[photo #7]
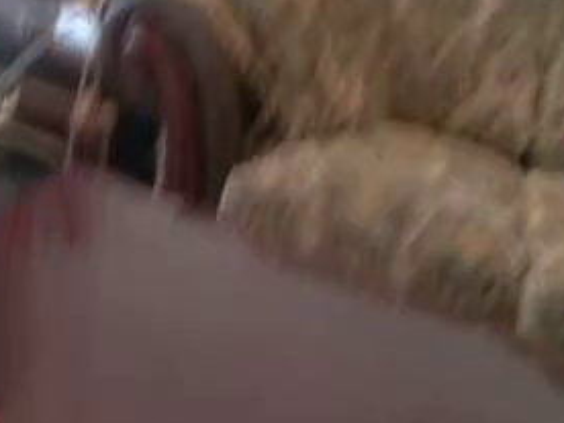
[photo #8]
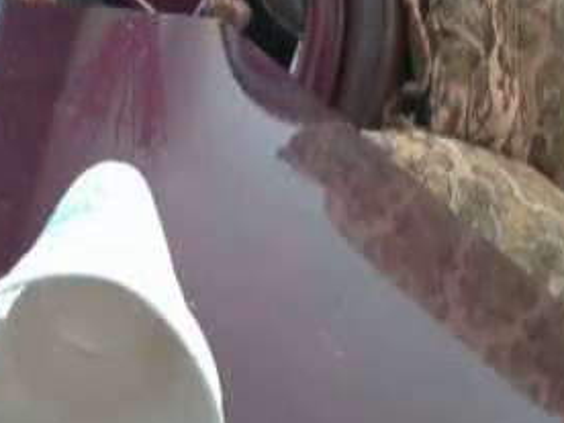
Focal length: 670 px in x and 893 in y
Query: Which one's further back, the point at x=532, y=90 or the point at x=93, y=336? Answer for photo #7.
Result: point at x=532, y=90
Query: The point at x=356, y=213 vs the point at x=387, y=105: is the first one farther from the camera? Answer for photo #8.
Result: No
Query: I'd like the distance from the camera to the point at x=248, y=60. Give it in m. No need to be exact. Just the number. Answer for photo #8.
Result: 0.7
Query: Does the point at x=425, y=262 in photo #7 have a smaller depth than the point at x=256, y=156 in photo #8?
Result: No
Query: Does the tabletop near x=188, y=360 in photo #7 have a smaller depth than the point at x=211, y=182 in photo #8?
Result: No
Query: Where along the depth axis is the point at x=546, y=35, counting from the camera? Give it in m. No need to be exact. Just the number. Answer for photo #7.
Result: 1.7
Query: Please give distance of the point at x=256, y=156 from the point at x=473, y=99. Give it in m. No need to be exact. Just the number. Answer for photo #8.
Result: 0.8
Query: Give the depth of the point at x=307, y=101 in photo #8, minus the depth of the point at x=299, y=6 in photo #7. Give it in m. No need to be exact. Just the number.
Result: -0.7
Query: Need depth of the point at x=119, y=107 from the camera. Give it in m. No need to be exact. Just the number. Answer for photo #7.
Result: 1.4
